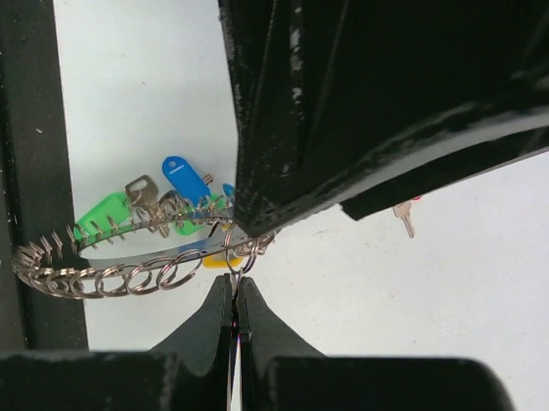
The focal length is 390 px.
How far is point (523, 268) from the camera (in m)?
0.542
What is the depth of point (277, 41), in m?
0.079
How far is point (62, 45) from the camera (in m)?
0.265
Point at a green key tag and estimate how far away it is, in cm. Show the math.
Location: (113, 206)
Edges: (76, 239), (127, 199)
Apparent size = sqrt((127 - 76)^2 + (239 - 199)^2) = 65 px
Actual size: about 4.8 cm
Distance = focal length * actual size / apparent size = 390 * 4.8 / 65 = 28.8 cm
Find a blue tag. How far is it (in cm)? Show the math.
Location: (190, 185)
Edges: (166, 158), (200, 198)
Apparent size = sqrt((200 - 166)^2 + (198 - 158)^2) = 52 px
Actual size: about 4.2 cm
Distance = focal length * actual size / apparent size = 390 * 4.2 / 52 = 31.5 cm
